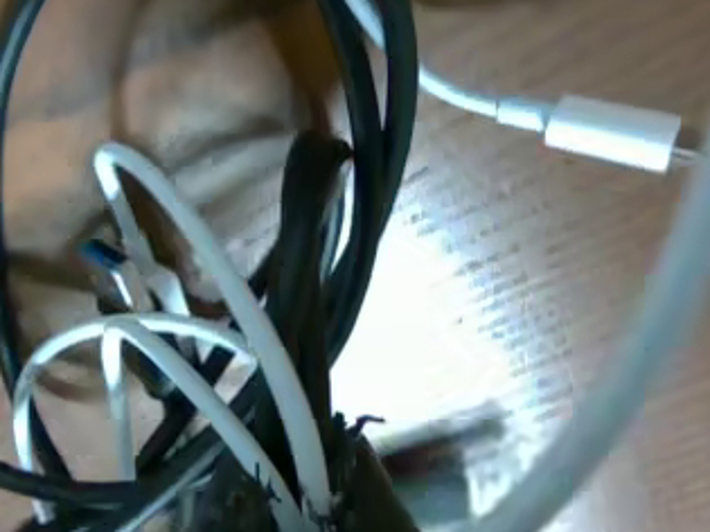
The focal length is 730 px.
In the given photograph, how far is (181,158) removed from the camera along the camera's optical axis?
13.3cm

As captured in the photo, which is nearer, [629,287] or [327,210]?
[327,210]

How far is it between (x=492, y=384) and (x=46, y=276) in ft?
0.324

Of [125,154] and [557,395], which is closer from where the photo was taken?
[125,154]

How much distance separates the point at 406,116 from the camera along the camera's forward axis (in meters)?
0.120

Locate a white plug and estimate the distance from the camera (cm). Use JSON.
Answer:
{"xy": [614, 129], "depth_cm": 13.4}

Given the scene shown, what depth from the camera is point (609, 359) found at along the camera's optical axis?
166 mm

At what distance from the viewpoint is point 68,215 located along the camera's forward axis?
0.446 ft

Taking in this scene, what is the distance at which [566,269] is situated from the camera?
0.153 meters

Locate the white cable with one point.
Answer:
(237, 350)

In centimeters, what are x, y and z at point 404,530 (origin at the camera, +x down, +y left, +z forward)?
(2.5, -0.4, 7.1)

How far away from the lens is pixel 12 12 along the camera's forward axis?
0.378 ft

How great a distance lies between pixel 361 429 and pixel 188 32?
0.295ft

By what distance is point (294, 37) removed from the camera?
0.405 ft

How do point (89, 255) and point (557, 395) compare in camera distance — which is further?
point (557, 395)

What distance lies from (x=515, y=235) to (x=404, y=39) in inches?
1.97

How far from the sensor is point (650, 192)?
14.6cm

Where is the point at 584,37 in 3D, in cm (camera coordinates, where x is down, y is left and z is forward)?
(-3.9, -3.9, 12.9)
